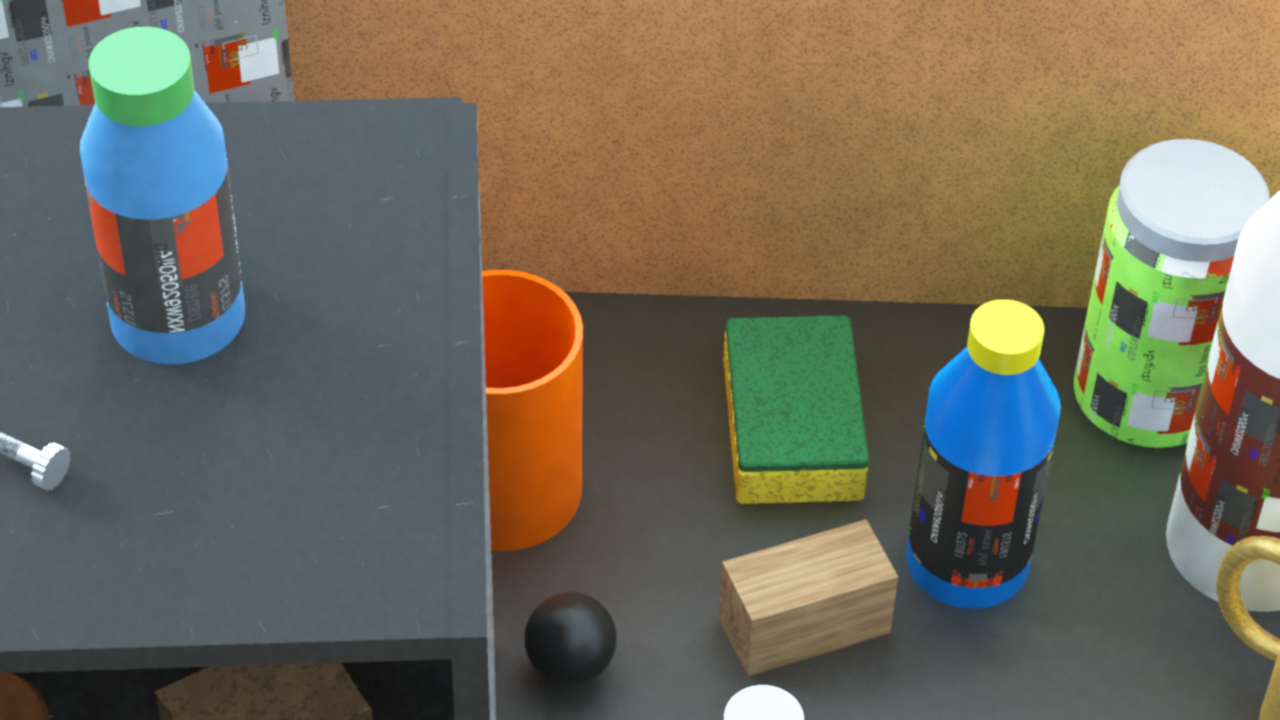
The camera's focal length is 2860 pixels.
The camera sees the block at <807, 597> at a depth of 1.2 m.
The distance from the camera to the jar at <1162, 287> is 1.2 m.
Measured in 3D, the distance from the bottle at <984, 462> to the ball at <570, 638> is 0.2 m.
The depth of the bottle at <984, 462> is 1.2 m.
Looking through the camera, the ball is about 1.2 m away.
